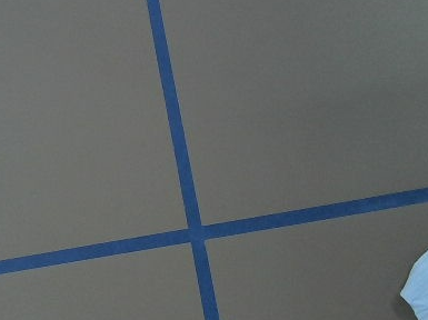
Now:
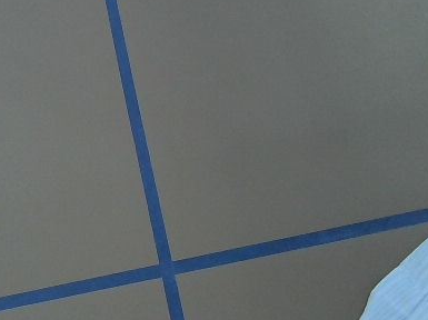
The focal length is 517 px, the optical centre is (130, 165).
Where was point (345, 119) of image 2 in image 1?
[392, 82]
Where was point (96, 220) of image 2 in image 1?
[122, 180]
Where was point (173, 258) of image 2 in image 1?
[204, 222]
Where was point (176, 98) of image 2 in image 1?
[211, 54]
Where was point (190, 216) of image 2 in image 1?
[223, 179]
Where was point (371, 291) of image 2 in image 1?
[414, 264]
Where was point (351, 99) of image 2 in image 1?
[400, 61]
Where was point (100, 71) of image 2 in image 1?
[130, 23]
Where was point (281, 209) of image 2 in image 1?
[321, 175]
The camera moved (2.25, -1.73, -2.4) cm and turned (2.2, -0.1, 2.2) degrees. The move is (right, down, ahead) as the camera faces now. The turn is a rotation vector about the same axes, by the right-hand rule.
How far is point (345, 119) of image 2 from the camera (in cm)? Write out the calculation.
Match in image 1: (392, 82)
Lens distortion: small
With the camera's turn undone = (392, 82) rotated by (-2.2, 0.1, -2.2) degrees = (389, 92)
Disparity in x = 389 - 345 = 44 px
Pixels from centre = 389 - 130 = 259 px
Depth = (focal length * move right - pixels from centre * move ahead) / disparity = (517 * 2.25 - 259 * (-2.4)) / 44 = (1163.25 - (-621.6)) / 44 = 1784.85 / 44 = 40.6 cm
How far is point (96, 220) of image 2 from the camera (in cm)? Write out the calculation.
Match in image 1: (122, 180)
Lens distortion: small
With the camera's turn undone = (122, 180) rotated by (-2.2, 0.1, -2.2) degrees = (124, 200)
Disparity in x = 124 - 96 = 28 px
Pixels from centre = 124 - 130 = -6 px
Depth = (focal length * move right - pixels from centre * move ahead) / disparity = (517 * 2.25 - (-6) * (-2.4)) / 28 = (1163.25 - 14.4) / 28 = 1148.85 / 28 = 41.0 cm
